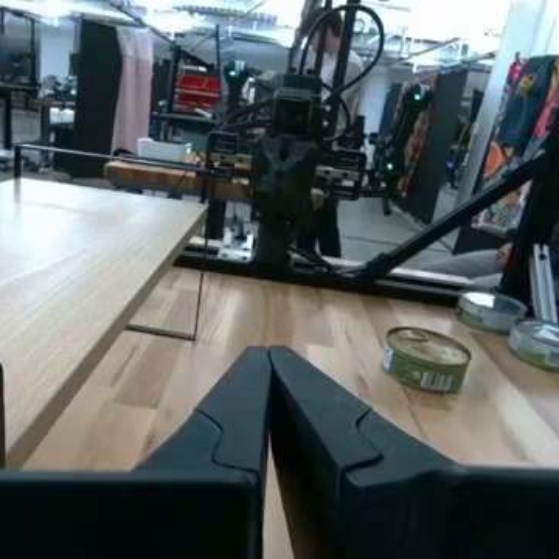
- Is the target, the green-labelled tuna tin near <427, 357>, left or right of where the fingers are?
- right
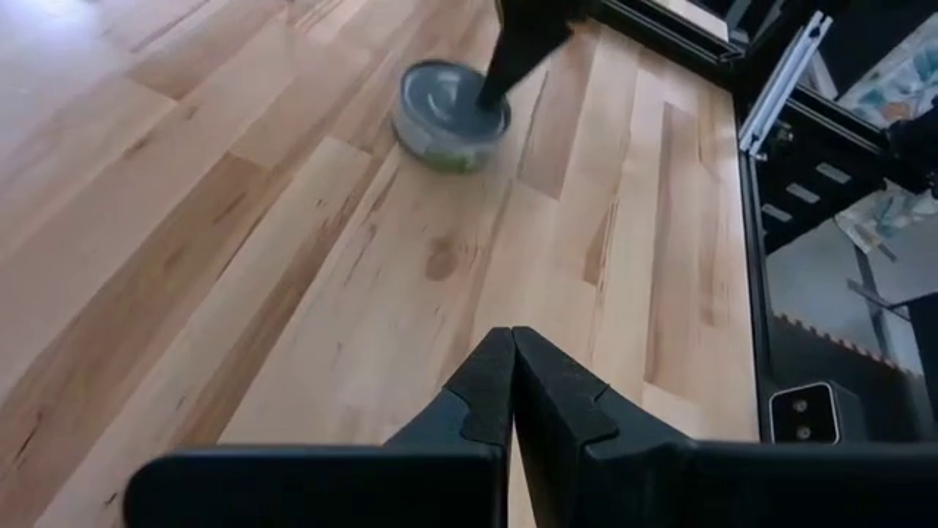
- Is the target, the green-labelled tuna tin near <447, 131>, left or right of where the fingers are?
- left
